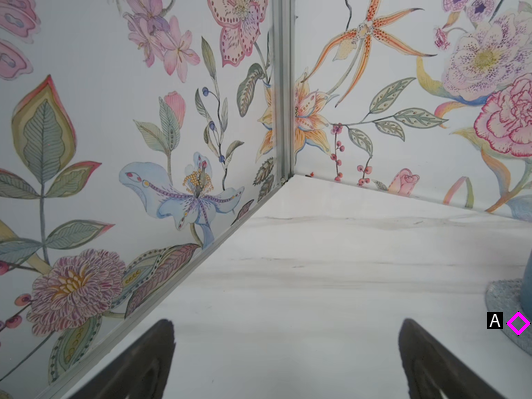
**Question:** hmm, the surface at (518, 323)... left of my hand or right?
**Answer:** right

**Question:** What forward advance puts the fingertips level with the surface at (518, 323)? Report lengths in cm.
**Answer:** 9.8 cm

